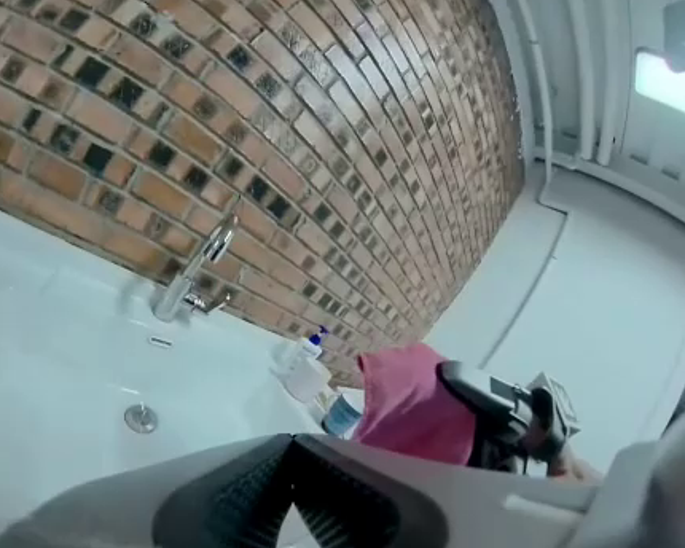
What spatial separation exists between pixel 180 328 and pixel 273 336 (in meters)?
0.307

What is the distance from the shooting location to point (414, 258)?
99.6cm

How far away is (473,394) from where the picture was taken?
197 mm

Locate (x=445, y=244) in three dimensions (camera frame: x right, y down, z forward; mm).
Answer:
(466, -138, 1108)

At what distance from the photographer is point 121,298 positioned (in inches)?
13.06

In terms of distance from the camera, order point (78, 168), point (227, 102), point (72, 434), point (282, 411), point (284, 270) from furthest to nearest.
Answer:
point (284, 270)
point (282, 411)
point (227, 102)
point (78, 168)
point (72, 434)

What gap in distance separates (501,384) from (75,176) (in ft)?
2.182

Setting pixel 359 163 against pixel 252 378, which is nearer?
pixel 252 378

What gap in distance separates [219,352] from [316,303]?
1.156 ft

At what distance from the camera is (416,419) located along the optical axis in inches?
7.92

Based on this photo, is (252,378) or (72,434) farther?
(252,378)

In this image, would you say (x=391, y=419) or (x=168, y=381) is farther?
(x=168, y=381)

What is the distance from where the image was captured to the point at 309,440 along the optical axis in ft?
0.281

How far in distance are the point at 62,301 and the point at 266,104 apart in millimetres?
532

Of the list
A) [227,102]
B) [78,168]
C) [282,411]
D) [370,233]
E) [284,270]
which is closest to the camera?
[78,168]

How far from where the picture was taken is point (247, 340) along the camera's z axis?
0.589 m

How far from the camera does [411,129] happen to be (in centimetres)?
70.8

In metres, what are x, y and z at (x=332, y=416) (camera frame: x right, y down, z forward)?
(-0.011, 0.319, 0.488)

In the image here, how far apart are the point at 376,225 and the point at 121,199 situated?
675mm

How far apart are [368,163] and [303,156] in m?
0.205

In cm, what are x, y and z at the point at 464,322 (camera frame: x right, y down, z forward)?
(71.6, 26.3, 137.3)

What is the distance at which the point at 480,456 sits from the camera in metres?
0.189

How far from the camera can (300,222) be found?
59.8 centimetres
